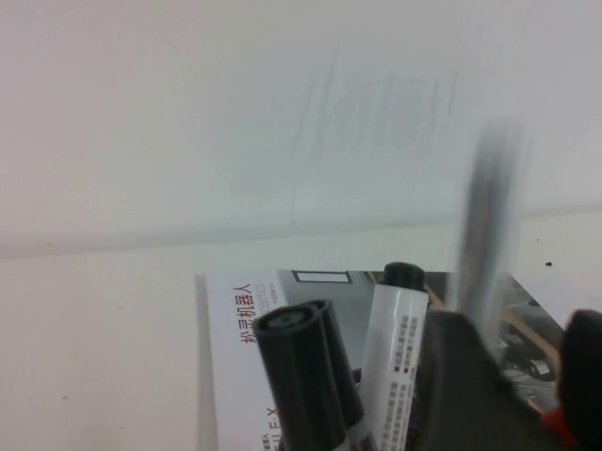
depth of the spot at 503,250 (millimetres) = 537
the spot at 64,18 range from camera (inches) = 14
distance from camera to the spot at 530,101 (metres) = 0.53
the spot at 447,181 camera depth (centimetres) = 55
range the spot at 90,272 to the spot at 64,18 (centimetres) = 18
